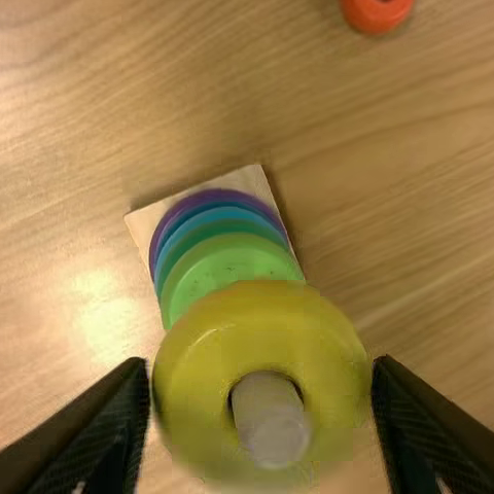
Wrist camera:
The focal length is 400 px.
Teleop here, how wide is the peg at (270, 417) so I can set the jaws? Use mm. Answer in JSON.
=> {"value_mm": 13}
